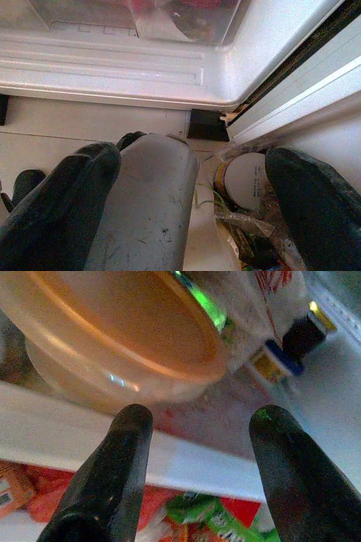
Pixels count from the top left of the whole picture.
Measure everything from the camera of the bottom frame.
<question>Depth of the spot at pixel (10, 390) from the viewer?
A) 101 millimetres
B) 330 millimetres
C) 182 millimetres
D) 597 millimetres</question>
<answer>A</answer>
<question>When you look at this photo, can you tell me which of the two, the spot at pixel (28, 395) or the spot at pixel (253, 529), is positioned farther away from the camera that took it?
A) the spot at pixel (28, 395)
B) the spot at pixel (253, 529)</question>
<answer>B</answer>
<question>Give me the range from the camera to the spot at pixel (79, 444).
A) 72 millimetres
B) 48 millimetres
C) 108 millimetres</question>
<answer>C</answer>
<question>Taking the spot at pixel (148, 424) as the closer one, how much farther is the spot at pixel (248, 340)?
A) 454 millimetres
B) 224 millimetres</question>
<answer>B</answer>
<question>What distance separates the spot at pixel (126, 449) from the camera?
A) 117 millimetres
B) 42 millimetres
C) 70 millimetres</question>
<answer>C</answer>
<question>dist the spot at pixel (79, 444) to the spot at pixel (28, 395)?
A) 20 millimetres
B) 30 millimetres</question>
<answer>B</answer>
